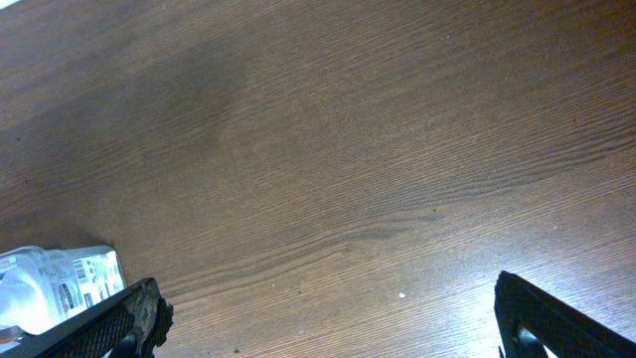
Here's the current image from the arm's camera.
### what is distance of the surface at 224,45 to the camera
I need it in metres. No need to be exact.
It's 0.36 metres away.

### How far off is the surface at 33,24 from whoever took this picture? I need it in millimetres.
393 millimetres from the camera.

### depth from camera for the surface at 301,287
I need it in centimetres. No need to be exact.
Looks like 33 centimetres.

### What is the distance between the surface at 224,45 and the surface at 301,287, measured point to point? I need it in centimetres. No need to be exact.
Best guess: 28 centimetres.

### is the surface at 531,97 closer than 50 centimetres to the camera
Yep.

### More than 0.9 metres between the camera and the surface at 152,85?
Nope.

